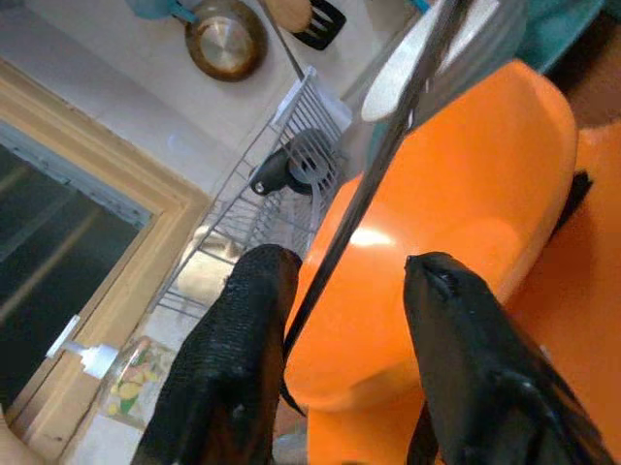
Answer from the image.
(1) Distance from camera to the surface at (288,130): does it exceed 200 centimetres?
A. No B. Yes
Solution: A
